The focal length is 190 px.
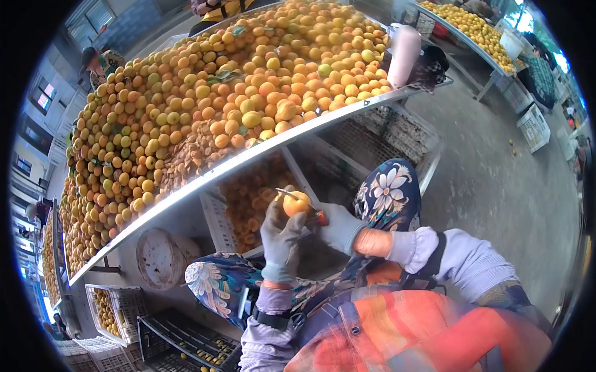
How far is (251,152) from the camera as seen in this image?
0.428m

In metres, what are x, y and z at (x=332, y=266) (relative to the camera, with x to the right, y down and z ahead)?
(0.147, 0.343, 0.762)

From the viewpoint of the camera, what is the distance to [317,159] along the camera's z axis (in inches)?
33.90

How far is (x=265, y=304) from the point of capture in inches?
10.41

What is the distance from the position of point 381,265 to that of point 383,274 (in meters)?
0.027

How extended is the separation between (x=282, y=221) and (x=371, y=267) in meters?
0.224

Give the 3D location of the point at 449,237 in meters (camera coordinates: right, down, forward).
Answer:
(0.234, 0.078, 0.223)

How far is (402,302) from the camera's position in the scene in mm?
207

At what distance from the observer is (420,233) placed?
0.254 meters

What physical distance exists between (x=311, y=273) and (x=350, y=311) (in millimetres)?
610

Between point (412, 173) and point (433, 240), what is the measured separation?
0.180 m

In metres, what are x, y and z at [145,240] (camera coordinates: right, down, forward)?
(-0.685, 0.234, 0.642)

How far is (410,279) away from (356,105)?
409 millimetres

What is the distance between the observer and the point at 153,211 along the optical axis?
424 millimetres

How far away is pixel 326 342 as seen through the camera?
20.2 centimetres

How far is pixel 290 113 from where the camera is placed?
0.444 metres

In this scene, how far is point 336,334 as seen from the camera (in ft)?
0.664

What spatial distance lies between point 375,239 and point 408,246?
0.176ft
